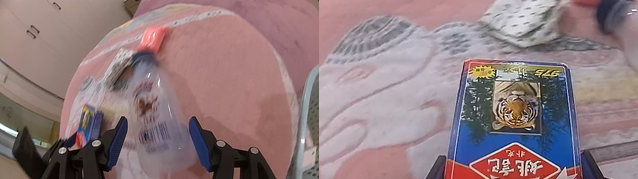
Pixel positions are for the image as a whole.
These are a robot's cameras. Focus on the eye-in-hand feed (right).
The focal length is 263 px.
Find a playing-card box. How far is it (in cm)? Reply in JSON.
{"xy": [513, 144], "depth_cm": 11.3}
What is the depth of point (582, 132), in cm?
16.1
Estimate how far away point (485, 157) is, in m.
0.108
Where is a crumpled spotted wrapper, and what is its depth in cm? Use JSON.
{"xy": [524, 13], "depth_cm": 21.0}
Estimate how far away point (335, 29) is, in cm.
18.5
